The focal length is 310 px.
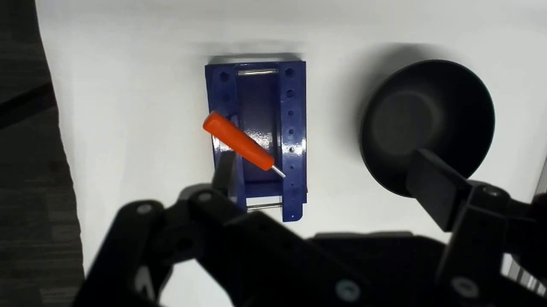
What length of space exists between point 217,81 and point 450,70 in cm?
28.3

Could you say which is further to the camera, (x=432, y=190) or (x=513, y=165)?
(x=513, y=165)

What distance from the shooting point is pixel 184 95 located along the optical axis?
424 millimetres

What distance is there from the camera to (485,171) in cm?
47.4

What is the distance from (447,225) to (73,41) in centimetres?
46.2

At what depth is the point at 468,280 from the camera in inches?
2.75

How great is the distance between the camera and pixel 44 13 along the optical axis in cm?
39.2

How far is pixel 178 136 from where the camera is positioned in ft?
1.428

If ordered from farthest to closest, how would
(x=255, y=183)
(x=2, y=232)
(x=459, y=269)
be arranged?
1. (x=2, y=232)
2. (x=255, y=183)
3. (x=459, y=269)

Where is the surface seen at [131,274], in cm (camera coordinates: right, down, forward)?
(-3.5, 2.9, 7.7)

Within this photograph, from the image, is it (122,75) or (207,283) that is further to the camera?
(207,283)

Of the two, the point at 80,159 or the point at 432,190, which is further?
the point at 80,159

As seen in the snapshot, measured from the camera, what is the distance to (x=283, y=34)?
0.413 metres

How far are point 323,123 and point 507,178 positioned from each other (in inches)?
11.73

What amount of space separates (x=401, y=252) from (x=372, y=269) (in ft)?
0.037

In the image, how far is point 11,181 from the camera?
125.7 cm

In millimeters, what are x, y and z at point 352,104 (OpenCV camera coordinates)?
(108, -71, 439)

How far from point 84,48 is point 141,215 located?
0.398m

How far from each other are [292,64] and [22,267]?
1.602 metres

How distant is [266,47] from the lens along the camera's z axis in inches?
16.38

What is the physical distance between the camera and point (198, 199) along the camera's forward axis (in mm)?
109

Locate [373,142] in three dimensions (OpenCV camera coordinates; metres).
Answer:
(0.139, -0.018, 0.443)

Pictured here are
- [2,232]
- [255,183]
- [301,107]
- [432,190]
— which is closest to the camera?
[432,190]
